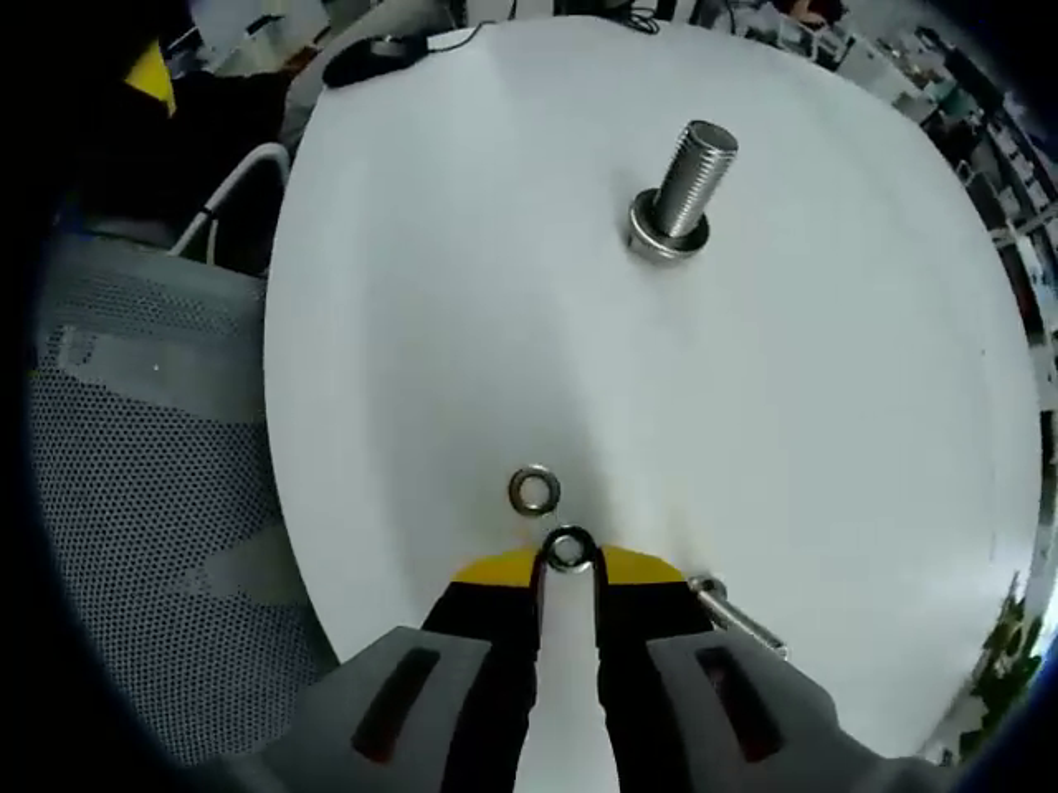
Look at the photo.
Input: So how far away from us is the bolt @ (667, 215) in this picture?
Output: 12.2 centimeters.
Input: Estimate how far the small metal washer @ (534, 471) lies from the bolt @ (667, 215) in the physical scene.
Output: 11.4 centimeters.
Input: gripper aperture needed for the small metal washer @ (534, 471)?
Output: 1.9 centimeters.
